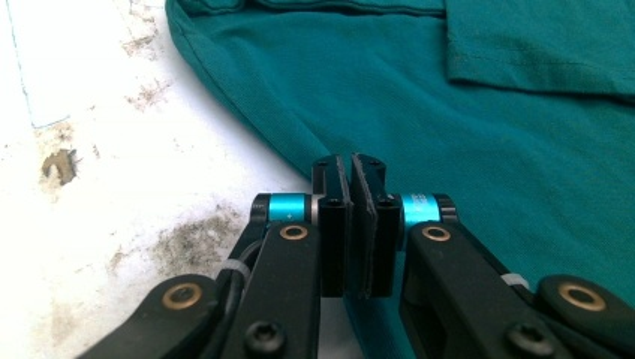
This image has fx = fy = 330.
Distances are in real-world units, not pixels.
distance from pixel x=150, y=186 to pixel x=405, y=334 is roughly 3.8 inches
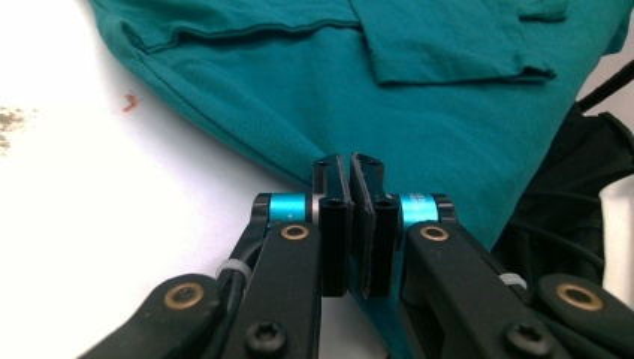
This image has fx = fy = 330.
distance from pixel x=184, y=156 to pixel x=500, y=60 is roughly 7.2 inches
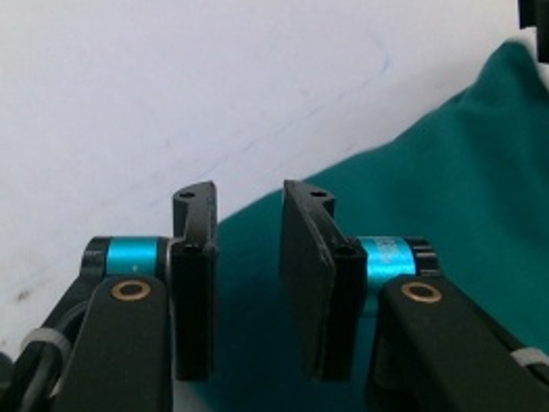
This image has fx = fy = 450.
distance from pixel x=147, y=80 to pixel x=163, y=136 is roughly 1.5 inches
